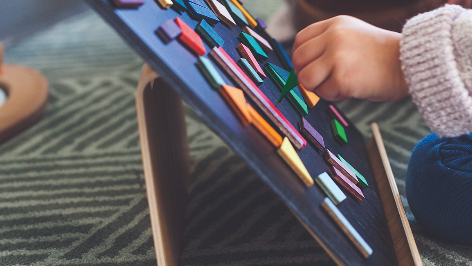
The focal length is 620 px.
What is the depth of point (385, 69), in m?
0.458
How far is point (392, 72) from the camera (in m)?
0.459
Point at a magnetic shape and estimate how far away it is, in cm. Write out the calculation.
Pixel: (257, 95)
Edges: (212, 48), (303, 147)
Size in pixels = sqrt((303 - 212)^2 + (147 - 48)^2) = 134 px
True size: about 9.8 cm
Distance from the camera = focal length * true size / size in pixels = 620 * 9.8 / 134 = 45.3 cm
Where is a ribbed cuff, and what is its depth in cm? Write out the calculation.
Pixel: (438, 75)
Edges: (419, 14), (459, 134)
Size in pixels = sqrt((459 - 419)^2 + (134 - 14)^2) = 126 px
True size: about 8.8 cm
Distance from the camera = focal length * true size / size in pixels = 620 * 8.8 / 126 = 43.3 cm
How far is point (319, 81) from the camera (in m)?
0.454
